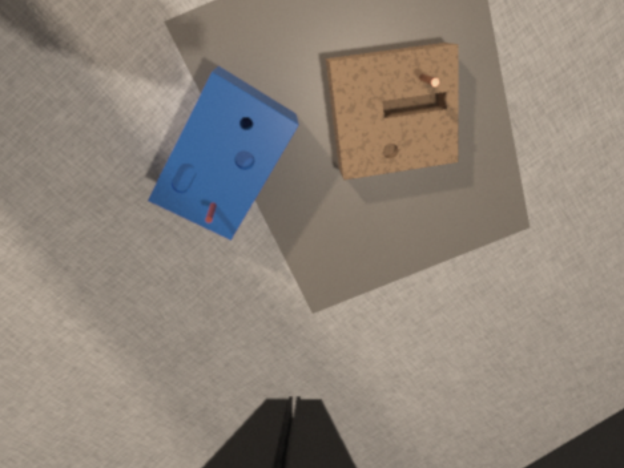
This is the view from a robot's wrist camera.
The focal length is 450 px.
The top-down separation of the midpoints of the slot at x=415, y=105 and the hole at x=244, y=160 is 0.152m.
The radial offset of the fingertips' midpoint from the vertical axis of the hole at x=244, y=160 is 0.032m.
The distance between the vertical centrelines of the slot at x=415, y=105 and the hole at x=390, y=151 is 0.044m.
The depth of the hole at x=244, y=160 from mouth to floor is 0.007m.
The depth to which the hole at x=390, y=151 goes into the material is 0.008m.
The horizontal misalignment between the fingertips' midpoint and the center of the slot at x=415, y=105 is 0.121m.
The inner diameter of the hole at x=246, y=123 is 0.011m.
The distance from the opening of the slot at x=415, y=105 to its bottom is 0.022m.
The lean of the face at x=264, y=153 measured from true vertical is 90 deg.
